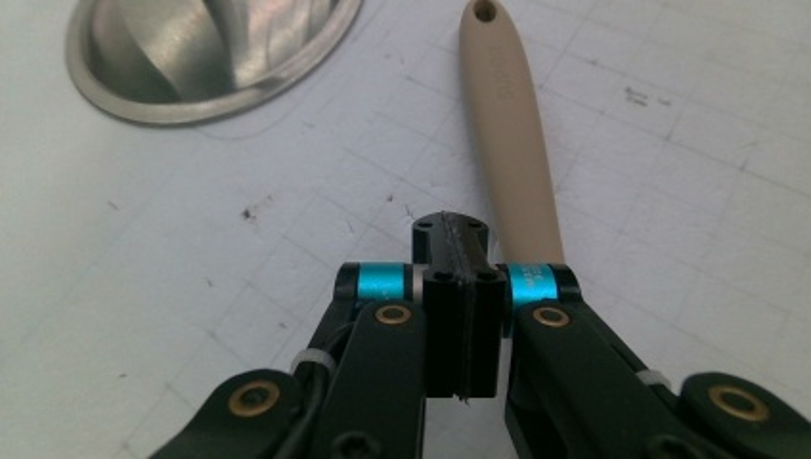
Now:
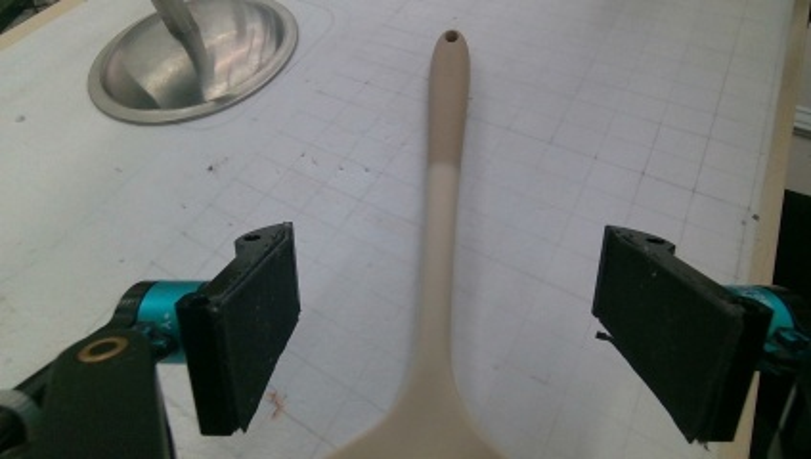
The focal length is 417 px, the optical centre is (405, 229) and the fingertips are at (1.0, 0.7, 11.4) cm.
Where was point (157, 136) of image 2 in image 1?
[167, 149]
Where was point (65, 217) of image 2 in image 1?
[42, 286]
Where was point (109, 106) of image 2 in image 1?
[96, 92]
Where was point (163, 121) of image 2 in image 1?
[174, 123]
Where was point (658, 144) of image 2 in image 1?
out of view
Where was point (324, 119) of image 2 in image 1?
[419, 131]
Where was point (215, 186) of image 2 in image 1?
[255, 248]
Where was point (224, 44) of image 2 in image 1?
out of view
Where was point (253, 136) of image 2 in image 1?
[310, 158]
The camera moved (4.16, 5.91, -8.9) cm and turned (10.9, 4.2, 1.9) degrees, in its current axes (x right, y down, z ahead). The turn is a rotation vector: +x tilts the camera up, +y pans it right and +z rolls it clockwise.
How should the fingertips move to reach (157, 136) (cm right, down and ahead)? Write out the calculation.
In image 1: (167, 149)
Lens distortion: small
Corrected for the turn = (167, 149) rotated by (-10.9, -4.2, -1.9) degrees = (128, 236)
Shift in y = 236 - 136 = 100 px
Pixels from centre = 236 - 229 = 7 px
Depth = (focal length * move down - pixels from centre * move ahead) / shift = (417 * 5.91 - 7 * (-8.9)) / 100 = (2464.47 - (-62.3)) / 100 = 2526.77 / 100 = 25.3 cm
Right of the camera: about -15.3 cm
Down from the camera: about -5.7 cm
From the fingertips = (right, down, depth) - fingertips = (-15.3, -5.7, 25.3) - (1.0, 0.7, 11.4) = (-16.3, -6.4, 13.9) cm
Would the fingertips close on that exact spot? no
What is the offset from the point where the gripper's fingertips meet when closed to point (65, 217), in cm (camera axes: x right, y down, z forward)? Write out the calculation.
In image 1: (42, 286)
Lens distortion: small
Corrected for the turn = (42, 286) rotated by (-10.9, -4.2, -1.9) degrees = (-33, 392)
Shift in y = 392 - 217 = 175 px
Pixels from centre = 392 - 229 = 163 px
Depth = (focal length * move down - pixels from centre * move ahead) / shift = (417 * 5.91 - 163 * (-8.9)) / 175 = (2464.47 - (-1450.7)) / 175 = 3915.17 / 175 = 22.4 cm
Right of the camera: about -18.5 cm
Down from the camera: about -0.7 cm
From the fingertips = (right, down, depth) - fingertips = (-18.5, -0.7, 22.4) - (1.0, 0.7, 11.4) = (-19.5, -1.4, 11.0) cm
Would the fingertips close on that exact spot? no
